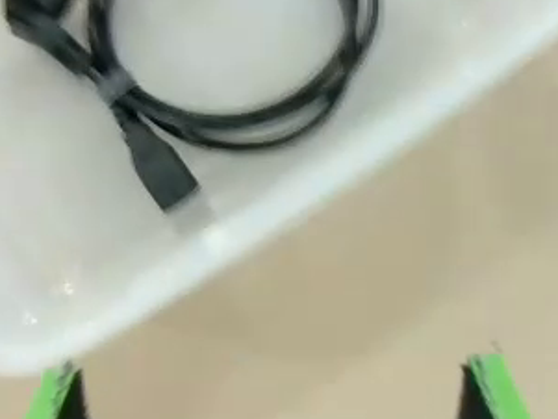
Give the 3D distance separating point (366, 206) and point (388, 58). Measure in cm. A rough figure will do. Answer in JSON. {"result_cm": 8}
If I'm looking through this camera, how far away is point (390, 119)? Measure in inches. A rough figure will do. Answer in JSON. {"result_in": 10}
